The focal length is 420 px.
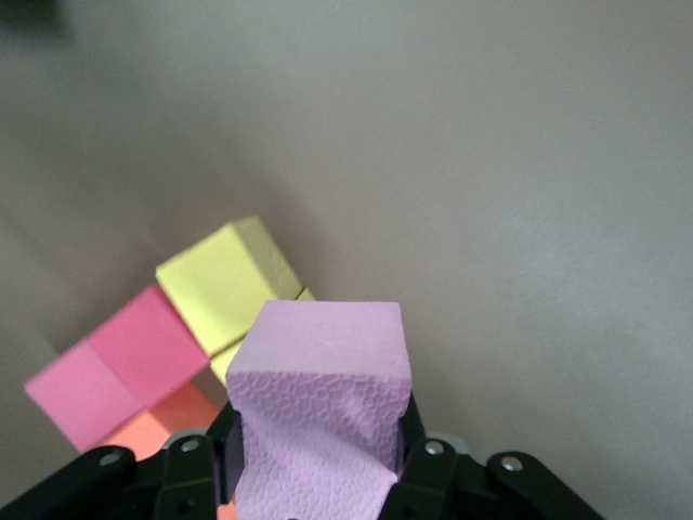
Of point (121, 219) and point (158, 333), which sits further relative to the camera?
point (121, 219)

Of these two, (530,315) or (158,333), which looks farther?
(530,315)

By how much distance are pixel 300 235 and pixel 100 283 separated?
0.162 meters

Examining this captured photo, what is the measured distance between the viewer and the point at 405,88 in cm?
27.8

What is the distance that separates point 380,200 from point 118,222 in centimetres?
19.5

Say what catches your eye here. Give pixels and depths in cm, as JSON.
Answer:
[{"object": "pink cube", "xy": [321, 407], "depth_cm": 13.3}]

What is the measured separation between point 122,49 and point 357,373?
0.945 feet

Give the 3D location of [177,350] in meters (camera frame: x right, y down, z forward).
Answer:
(-0.108, 0.054, 0.262)

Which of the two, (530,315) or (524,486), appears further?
(530,315)

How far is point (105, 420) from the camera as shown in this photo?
27.5cm

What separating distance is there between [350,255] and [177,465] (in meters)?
0.210

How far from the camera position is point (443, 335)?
308 millimetres

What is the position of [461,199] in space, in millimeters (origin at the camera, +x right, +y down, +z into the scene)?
(77, -45, 288)

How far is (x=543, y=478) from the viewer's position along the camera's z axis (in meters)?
0.101

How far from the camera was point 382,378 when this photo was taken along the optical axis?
0.432ft

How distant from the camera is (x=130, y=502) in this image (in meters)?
0.103

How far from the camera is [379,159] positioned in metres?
0.288

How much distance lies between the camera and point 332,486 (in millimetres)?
140
